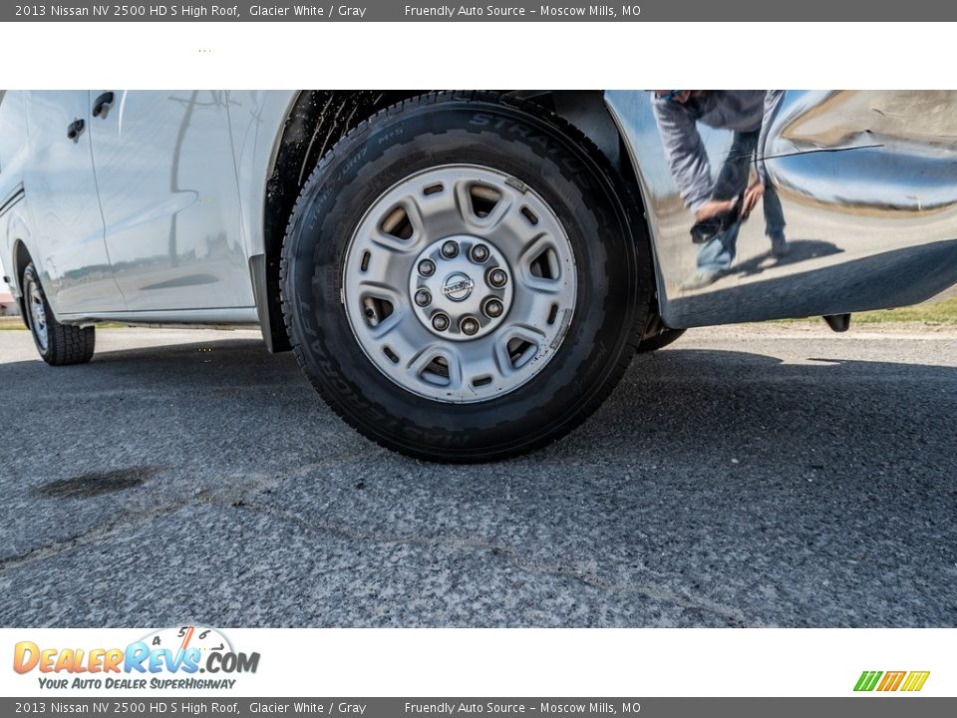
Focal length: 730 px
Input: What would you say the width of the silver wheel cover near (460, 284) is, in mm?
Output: 474 mm
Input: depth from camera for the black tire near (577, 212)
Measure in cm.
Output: 144 cm
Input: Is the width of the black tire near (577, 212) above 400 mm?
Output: Yep
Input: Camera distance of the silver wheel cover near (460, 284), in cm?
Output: 149 cm
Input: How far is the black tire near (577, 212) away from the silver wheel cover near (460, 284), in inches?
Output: 11 in
